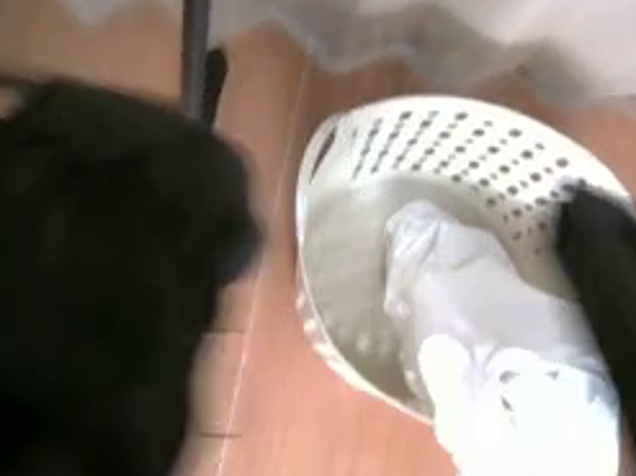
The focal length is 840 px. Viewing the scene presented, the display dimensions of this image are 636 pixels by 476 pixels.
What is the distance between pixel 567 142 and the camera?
3.281 ft

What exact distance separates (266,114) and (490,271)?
41.5 centimetres

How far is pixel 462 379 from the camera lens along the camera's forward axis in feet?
2.997

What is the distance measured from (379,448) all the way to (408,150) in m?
0.443

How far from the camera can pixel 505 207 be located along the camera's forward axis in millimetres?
1214

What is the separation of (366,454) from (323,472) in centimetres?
7.0

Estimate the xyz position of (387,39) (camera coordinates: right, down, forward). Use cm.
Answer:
(10.6, -29.8, 126.7)

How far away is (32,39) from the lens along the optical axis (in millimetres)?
1252

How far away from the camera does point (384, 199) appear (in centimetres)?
125.7

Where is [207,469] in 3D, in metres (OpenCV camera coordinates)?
(-0.155, 0.327, 1.174)

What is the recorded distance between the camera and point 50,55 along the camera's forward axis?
4.107 ft

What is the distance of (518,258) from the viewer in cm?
122.9

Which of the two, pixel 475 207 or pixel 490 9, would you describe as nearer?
pixel 490 9

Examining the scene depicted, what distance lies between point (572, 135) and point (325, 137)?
610mm

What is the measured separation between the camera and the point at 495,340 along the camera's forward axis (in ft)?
3.098

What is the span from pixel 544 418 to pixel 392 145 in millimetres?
401

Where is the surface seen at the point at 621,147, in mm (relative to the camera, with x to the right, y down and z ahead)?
(506, -150, 1401)

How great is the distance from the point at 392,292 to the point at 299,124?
307 millimetres

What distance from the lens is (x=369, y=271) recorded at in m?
1.237
